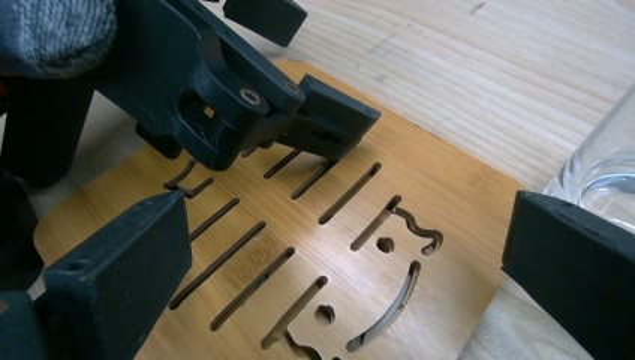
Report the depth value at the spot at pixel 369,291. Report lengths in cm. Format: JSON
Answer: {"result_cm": 10.6}
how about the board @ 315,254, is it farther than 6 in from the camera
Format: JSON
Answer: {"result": false}
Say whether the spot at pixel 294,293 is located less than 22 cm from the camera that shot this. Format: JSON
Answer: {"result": true}
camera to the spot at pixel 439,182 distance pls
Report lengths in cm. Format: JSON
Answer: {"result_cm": 12.7}
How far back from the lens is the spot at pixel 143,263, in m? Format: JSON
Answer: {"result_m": 0.064}
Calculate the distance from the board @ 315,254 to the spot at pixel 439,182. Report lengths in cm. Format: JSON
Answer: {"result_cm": 5.6}
